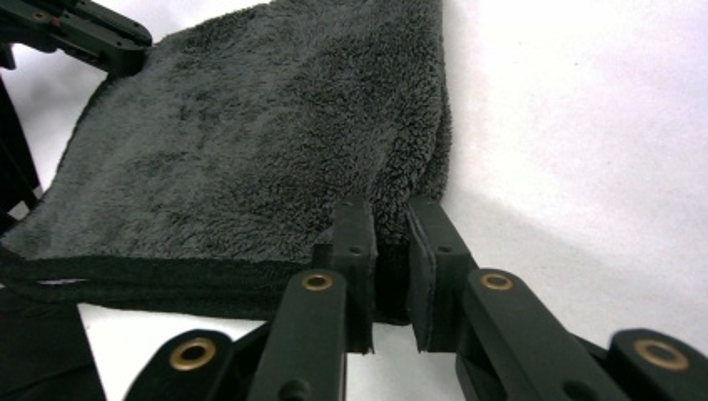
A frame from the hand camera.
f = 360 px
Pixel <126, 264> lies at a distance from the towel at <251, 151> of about 5.9 centimeters.
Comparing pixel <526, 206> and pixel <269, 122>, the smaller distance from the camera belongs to pixel <526, 206>.
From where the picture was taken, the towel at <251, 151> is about 12.9 centimeters away.
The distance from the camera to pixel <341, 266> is 7.2 centimeters.
